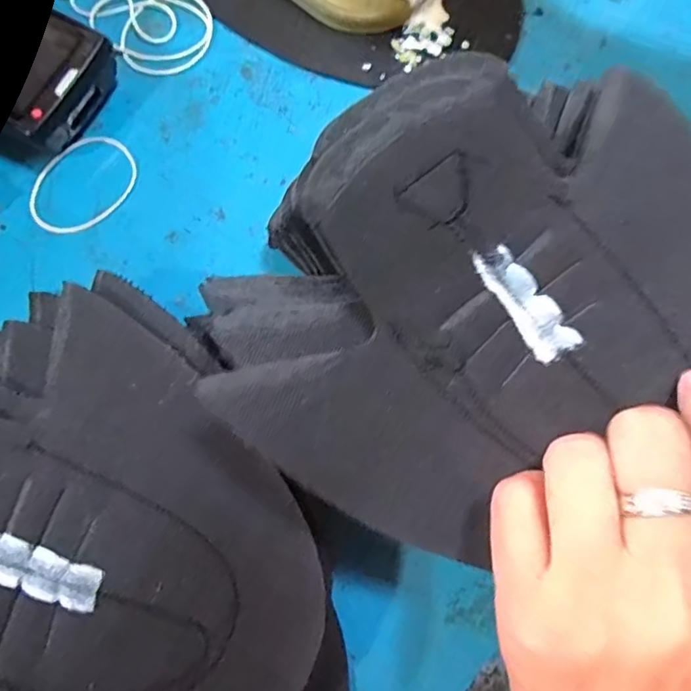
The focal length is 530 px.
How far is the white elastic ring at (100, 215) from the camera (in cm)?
27.5
